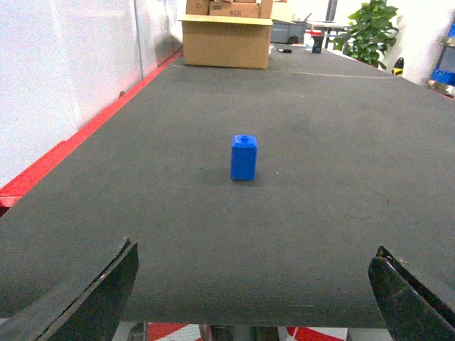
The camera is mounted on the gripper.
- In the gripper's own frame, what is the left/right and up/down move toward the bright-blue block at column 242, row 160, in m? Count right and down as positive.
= (0.012, 0.172)
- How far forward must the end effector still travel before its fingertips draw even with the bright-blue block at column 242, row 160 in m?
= 0.397
